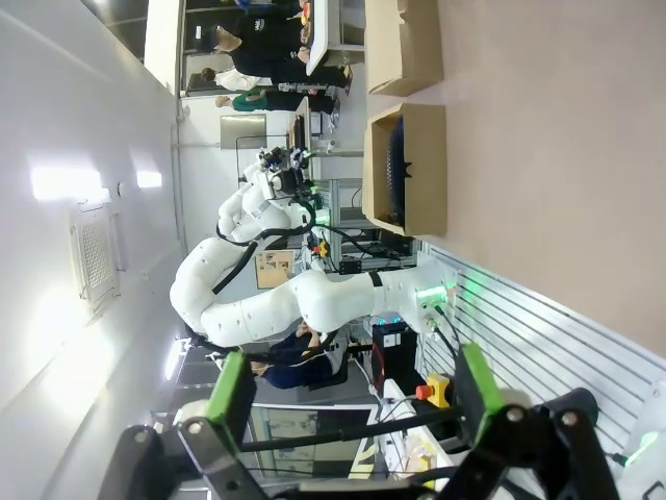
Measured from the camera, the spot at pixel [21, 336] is 1.58 m away.
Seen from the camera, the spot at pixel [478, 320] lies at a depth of 0.83 m.
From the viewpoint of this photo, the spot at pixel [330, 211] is 2.44 m away.
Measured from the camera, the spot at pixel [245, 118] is 5.62 m away.
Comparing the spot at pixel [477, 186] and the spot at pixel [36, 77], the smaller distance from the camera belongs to the spot at pixel [477, 186].
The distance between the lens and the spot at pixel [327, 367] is 2.84 m.
